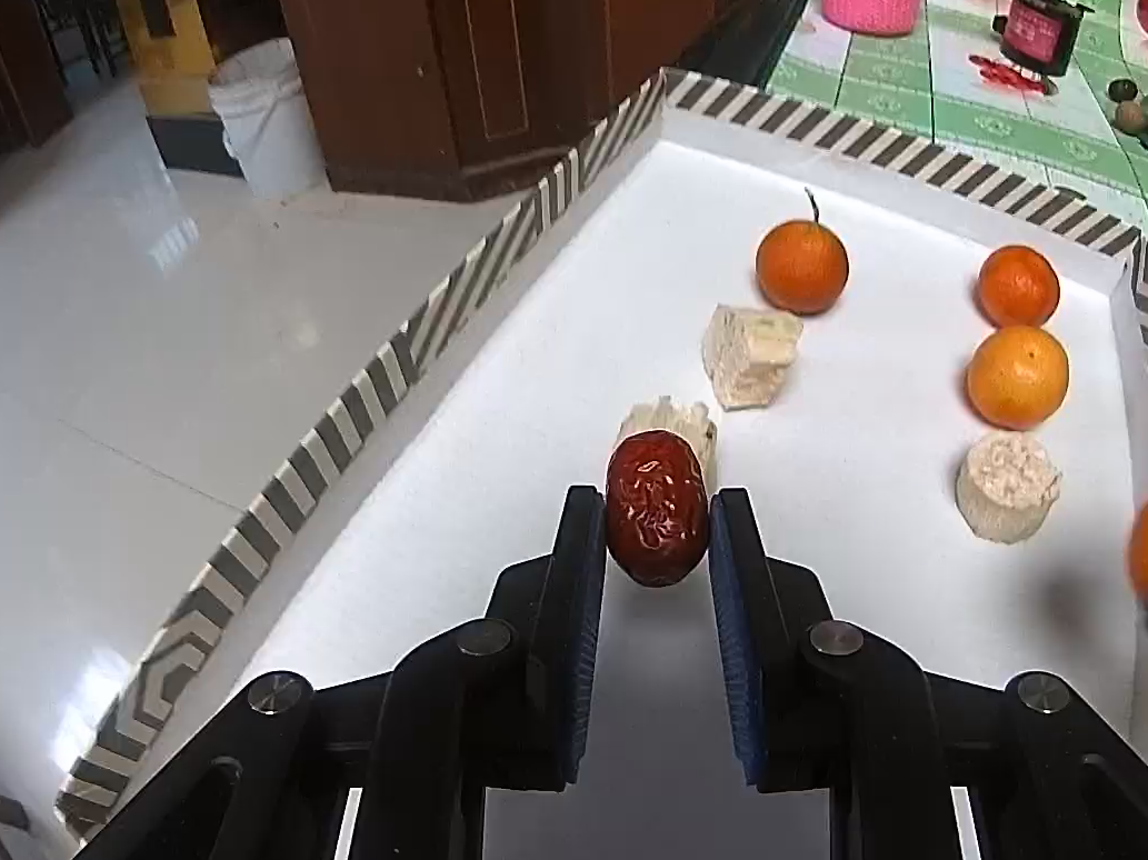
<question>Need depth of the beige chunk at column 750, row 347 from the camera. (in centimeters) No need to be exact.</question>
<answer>18cm from the camera.</answer>
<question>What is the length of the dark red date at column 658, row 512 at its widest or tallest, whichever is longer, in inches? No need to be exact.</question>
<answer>Approximately 1in.</answer>
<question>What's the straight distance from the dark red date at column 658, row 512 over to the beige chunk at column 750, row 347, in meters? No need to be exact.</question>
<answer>Roughly 0.08m in a straight line.</answer>
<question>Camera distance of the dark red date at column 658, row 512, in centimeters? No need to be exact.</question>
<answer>The dark red date at column 658, row 512 sits about 11cm away.</answer>
